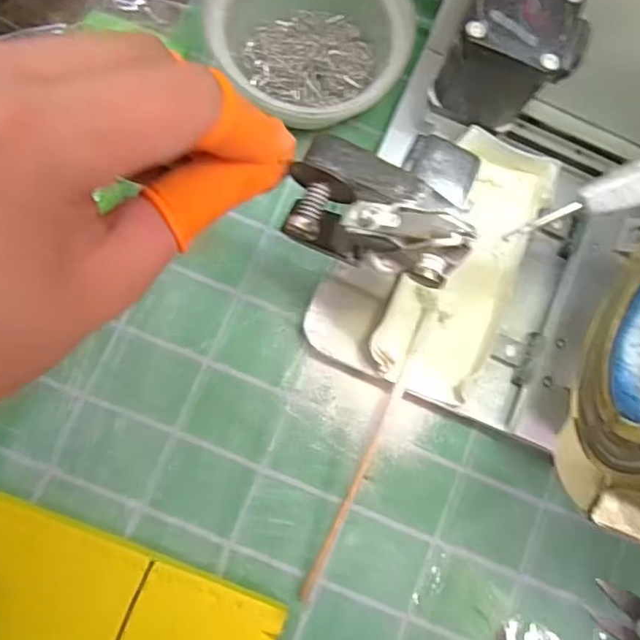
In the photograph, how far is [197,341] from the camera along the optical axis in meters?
0.303

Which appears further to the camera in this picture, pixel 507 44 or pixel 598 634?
pixel 598 634

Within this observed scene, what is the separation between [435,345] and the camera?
28.8 cm

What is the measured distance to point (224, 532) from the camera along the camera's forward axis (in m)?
0.294

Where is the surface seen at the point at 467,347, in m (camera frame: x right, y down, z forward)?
(0.073, 0.013, 0.285)

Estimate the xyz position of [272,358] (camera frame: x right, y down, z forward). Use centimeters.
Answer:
(-2.4, 2.0, 30.4)

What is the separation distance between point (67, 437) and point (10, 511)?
0.128 ft

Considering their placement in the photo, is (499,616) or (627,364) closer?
(627,364)

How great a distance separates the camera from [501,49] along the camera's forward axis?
0.213 metres

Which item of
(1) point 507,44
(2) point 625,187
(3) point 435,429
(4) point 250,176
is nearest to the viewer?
(2) point 625,187

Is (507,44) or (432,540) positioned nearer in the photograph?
(507,44)

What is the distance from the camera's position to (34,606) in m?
0.273

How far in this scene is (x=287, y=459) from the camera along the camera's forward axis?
299mm

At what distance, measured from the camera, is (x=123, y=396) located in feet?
0.977

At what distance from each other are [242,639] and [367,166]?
0.223m

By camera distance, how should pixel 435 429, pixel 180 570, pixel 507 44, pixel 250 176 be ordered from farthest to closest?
pixel 435 429
pixel 180 570
pixel 507 44
pixel 250 176

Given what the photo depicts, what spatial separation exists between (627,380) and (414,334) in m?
0.116

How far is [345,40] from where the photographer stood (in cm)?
30.6

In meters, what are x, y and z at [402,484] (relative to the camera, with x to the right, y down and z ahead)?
(0.043, 0.085, 0.302)

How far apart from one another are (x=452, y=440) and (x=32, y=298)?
22.4 cm

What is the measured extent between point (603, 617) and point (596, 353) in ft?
0.593

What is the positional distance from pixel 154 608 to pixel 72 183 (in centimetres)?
21.7

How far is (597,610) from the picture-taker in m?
0.303
